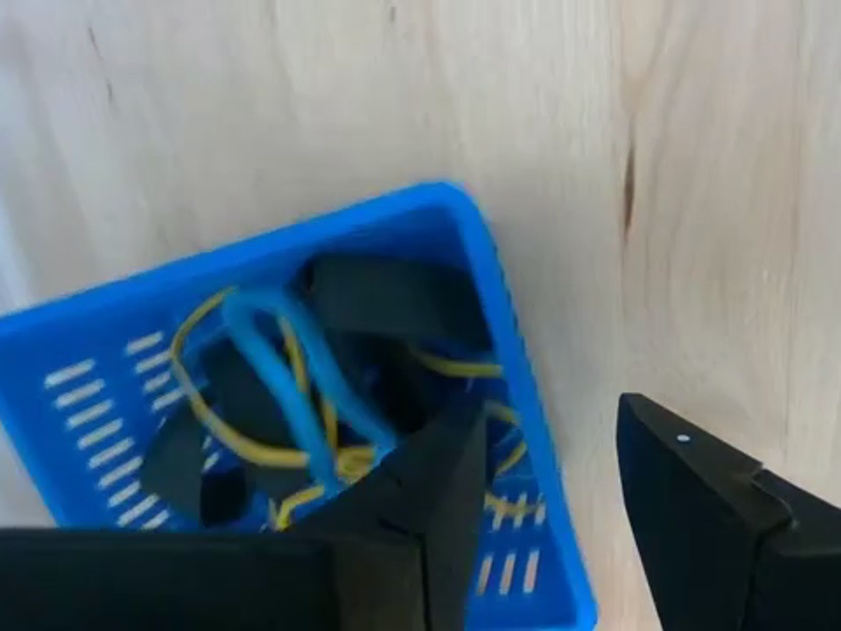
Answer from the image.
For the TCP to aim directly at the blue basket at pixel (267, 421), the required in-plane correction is 8 cm left and 3 cm down.
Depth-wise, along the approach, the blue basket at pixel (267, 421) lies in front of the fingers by 5 cm.
